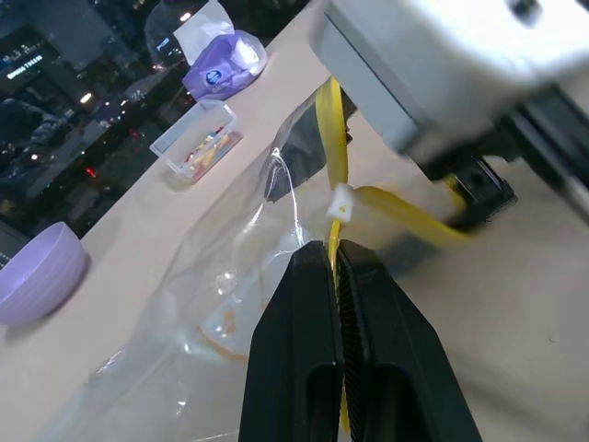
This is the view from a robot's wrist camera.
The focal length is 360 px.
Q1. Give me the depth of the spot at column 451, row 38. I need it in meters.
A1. I'd say 0.066 m.

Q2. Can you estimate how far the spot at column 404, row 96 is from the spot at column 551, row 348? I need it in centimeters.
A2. I get 11.6 cm.

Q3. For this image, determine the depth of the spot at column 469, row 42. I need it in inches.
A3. Somewhere near 2.6 in.

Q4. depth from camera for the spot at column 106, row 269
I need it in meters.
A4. Its depth is about 0.432 m.

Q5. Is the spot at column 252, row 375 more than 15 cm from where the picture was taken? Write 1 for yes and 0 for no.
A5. 0

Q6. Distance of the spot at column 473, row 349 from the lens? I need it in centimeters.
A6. Around 14.6 cm.

